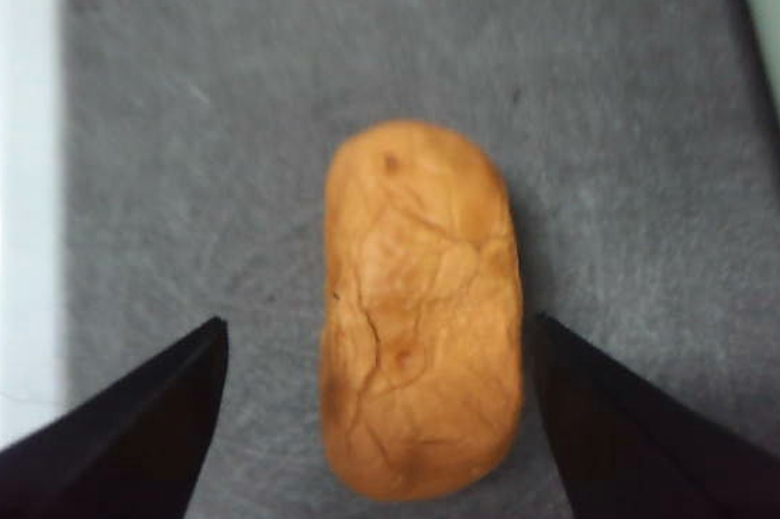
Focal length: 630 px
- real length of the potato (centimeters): 8.8
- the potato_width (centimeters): 4.5
